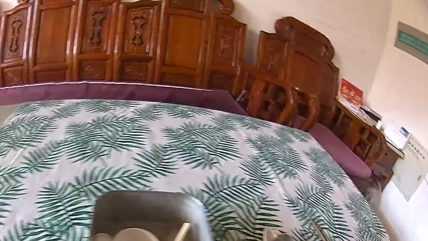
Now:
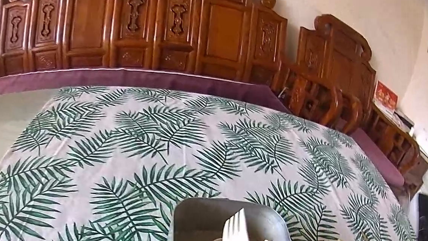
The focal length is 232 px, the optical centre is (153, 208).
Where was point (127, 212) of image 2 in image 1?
[65, 209]
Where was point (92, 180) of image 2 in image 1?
[39, 183]
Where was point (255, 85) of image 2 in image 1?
[213, 90]
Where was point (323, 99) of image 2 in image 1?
[280, 98]
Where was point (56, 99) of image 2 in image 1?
[16, 113]
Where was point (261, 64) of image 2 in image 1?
[219, 70]
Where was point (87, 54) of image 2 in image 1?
[51, 68]
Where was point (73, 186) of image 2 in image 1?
[23, 190]
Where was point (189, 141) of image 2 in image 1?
[131, 145]
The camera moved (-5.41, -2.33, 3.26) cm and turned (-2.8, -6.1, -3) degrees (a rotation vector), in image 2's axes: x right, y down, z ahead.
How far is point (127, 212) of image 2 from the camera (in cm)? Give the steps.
Match in image 1: (65, 209)
Lens distortion: too large to triangulate
Estimated depth ≈ 27.5 cm
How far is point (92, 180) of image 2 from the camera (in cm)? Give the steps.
Match in image 1: (39, 183)
Lens distortion: too large to triangulate
Estimated depth ≈ 30.8 cm
